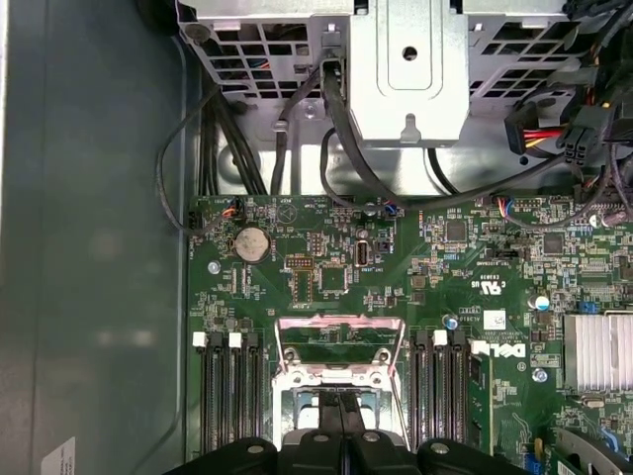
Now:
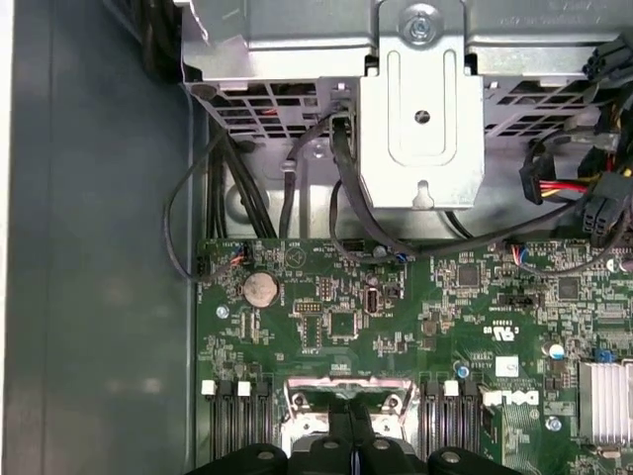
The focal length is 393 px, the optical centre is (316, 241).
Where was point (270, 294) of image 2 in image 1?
[261, 248]
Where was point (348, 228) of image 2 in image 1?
[339, 185]
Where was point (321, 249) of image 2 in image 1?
[312, 206]
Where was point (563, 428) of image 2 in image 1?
[549, 380]
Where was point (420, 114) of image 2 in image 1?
[408, 50]
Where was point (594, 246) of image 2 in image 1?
[577, 203]
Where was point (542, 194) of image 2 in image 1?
[526, 145]
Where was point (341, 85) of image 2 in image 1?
[331, 26]
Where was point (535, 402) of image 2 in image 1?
[522, 354]
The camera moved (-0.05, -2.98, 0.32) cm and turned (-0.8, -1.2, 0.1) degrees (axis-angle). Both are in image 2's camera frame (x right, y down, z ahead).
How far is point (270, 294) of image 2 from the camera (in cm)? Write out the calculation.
In image 1: (261, 248)
Lens distortion: small
Corrected for the turn = (261, 248) rotated by (0.8, 1.2, -0.1) degrees = (269, 243)
Shift in y = 243 - 294 = -51 px
Pixels from centre = 243 - 241 = 2 px
Depth = (focal length * move down - pixels from centre * move ahead) / shift = (393 * (-2.98) - 2 * 0.32) / (-51) = (-1171.14 - 0.64) / (-51) = -1171.78 / (-51) = 23.0 cm
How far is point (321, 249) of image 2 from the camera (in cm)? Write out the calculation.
In image 1: (312, 206)
Lens distortion: small
Corrected for the turn = (312, 206) rotated by (0.8, 1.2, -0.1) degrees = (320, 200)
Shift in y = 200 - 249 = -49 px
Pixels from centre = 200 - 241 = -41 px
Depth = (focal length * move down - pixels from centre * move ahead) / shift = (393 * (-2.98) - (-41) * 0.32) / (-49) = (-1171.14 - (-13.12)) / (-49) = -1158.02 / (-49) = 23.6 cm
